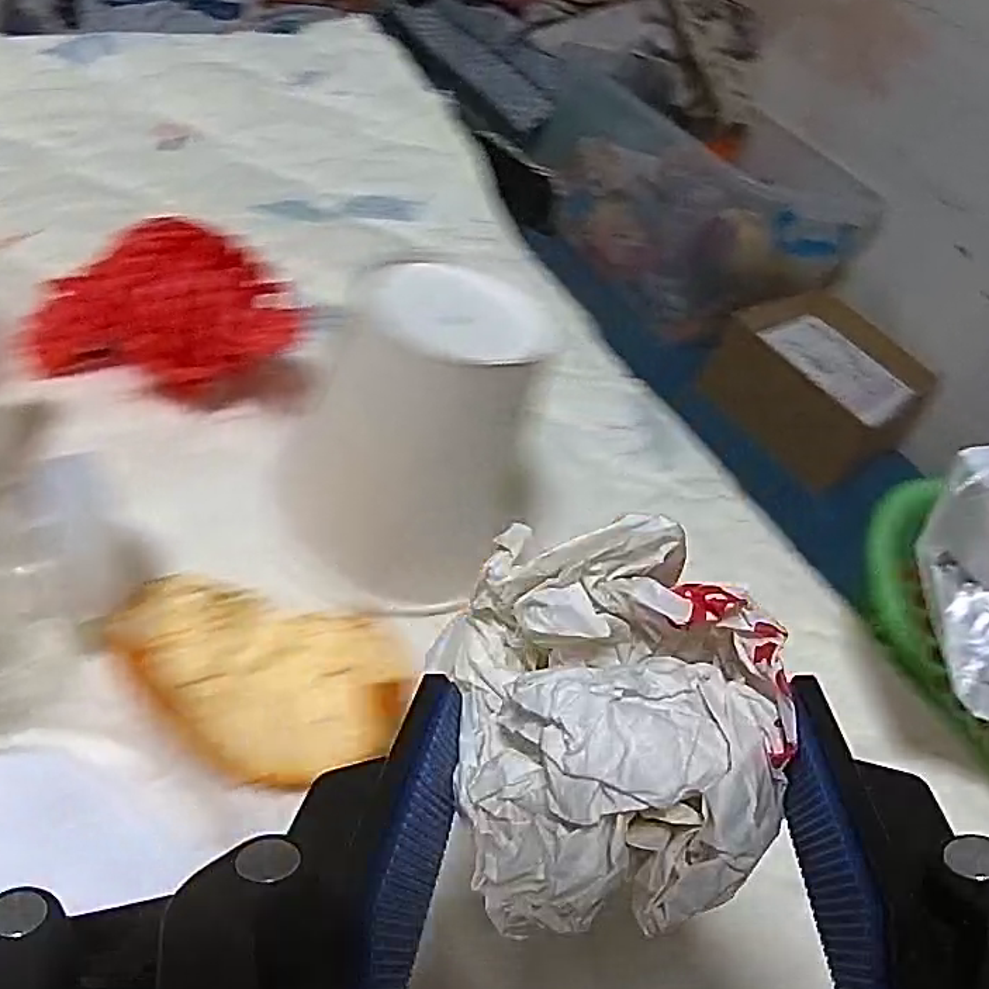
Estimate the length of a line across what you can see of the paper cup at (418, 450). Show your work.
Physical size ≈ 9.4 cm
Edge pixels: (360, 590), (492, 274)
Apparent size = sqrt((492 - 360)^2 + (590 - 274)^2) = 342 px
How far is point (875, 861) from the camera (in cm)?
7.8
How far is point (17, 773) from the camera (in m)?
0.157
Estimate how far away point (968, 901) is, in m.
0.068
